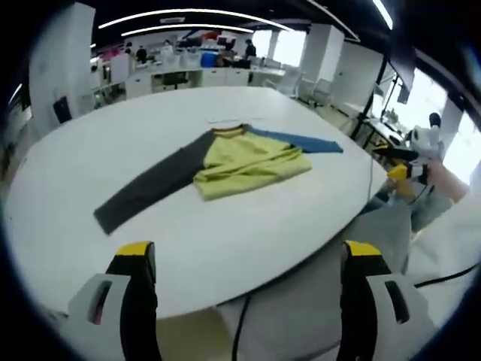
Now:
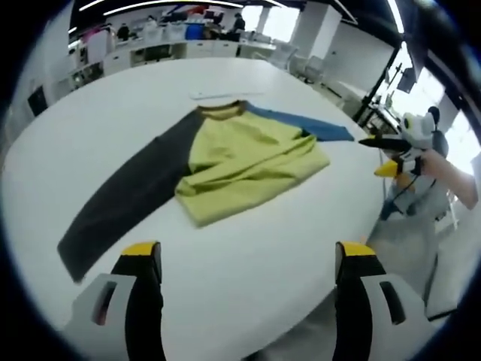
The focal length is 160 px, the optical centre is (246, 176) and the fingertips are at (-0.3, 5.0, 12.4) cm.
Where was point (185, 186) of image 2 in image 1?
[200, 176]
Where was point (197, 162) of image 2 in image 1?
[209, 162]
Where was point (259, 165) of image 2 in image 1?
[251, 166]
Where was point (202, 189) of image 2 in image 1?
[211, 178]
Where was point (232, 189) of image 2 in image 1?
[231, 180]
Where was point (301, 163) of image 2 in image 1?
[285, 166]
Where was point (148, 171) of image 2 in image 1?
[175, 167]
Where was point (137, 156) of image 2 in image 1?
[166, 159]
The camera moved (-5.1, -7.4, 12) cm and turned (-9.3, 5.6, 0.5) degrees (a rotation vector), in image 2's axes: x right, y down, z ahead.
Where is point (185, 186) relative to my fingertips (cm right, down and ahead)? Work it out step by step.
In image 1: (200, 176)
Lens distortion: small
With the camera's turn undone = (200, 176) rotated by (9.3, -5.6, -0.5) degrees = (182, 150)
Shift in y = 150 - 186 = -36 px
Pixels from centre = 150 - 176 = -26 px
Depth = (focal length * move down - pixels from centre * move ahead) / shift = (160 * (-7.4) - (-26) * 12) / (-36) = (-1184 - (-312)) / (-36) = -872 / (-36) = 24.2 cm
Right of the camera: about -9.8 cm
Down from the camera: about 1.6 cm
From the fingertips = (right, down, depth) - fingertips = (-9.8, 1.6, 24.2) - (-0.3, 5.0, 12.4) = (-9.5, -3.4, 11.8) cm
Would closing now pinch that exact spot? no
